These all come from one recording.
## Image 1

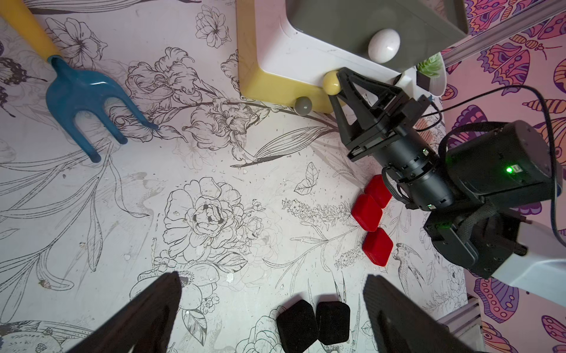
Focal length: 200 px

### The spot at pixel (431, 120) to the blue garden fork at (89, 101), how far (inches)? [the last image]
Approximately 31.5 inches.

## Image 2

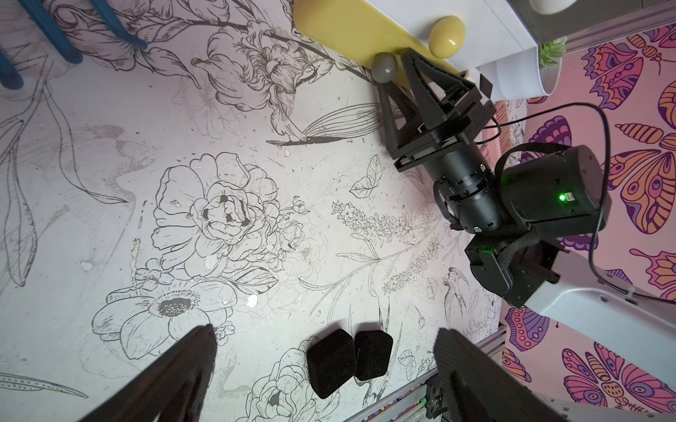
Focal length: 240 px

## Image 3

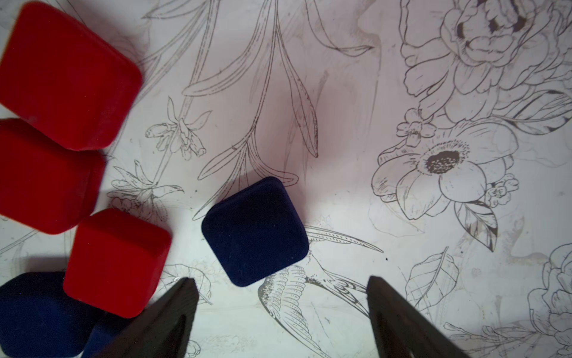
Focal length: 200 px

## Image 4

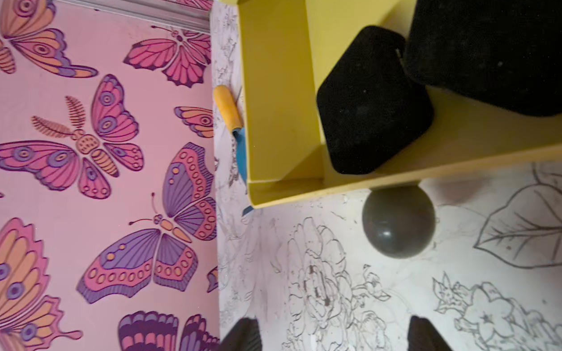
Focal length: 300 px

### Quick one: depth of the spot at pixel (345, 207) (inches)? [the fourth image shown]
It's about 7.9 inches away.

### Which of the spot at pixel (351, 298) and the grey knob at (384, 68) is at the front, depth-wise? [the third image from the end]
Closer: the grey knob at (384, 68)

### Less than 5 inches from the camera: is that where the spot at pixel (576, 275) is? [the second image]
No

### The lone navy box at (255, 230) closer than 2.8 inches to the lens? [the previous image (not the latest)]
No

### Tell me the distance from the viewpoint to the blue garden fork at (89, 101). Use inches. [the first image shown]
Maybe 8.9 inches.

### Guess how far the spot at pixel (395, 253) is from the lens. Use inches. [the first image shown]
I'd estimate 17.7 inches.

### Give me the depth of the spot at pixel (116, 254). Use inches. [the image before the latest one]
Approximately 5.1 inches.

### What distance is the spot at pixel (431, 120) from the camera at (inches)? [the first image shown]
Roughly 24.0 inches.

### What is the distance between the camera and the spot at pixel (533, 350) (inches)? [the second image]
It's 25.0 inches away.

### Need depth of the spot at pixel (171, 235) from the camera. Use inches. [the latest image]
About 24.5 inches from the camera.

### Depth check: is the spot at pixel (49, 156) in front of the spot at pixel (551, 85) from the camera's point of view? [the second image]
Yes

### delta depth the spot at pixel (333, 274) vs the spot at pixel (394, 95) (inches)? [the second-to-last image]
1.1 inches.

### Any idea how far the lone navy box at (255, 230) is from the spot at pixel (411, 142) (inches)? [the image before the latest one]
Straight line: 4.8 inches.

